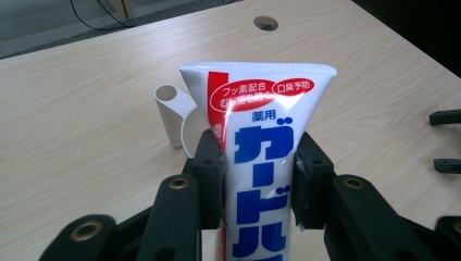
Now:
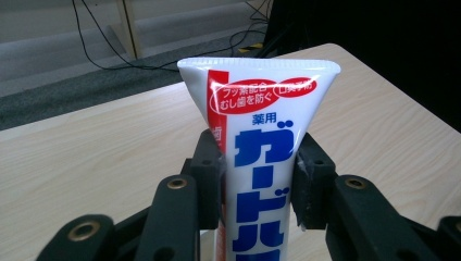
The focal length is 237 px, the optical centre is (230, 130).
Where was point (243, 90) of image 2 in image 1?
moved
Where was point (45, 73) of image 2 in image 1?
[34, 34]
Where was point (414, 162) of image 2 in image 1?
[390, 83]
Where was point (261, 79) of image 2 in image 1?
moved
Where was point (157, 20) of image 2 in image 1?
out of view
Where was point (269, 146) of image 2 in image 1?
moved
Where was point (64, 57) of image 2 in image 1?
[52, 17]
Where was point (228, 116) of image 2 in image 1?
moved
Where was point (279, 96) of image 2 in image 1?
moved
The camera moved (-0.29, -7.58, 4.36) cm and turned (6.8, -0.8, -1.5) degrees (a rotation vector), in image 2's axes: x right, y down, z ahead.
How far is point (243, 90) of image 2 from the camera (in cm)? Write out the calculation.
In image 1: it moved, so can't triangulate
Estimated depth ≈ 7.7 cm
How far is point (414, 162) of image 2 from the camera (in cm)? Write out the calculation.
In image 1: (390, 83)
Lens distortion: small
Corrected for the turn = (390, 83) rotated by (-6.8, 0.8, 1.5) degrees = (393, 116)
Parallax in y = 116 − 162 = -46 px
Pixels from centre = 116 − 130 = -14 px
Depth = (focal length × move down − pixels from centre × move ahead) ÷ parallax = (237 × (-7.58) − (-14) × 4.36) ÷ (-46) = (-1796.46 − (-61.04)) ÷ (-46) = -1735.42 ÷ (-46) = 37.7 cm
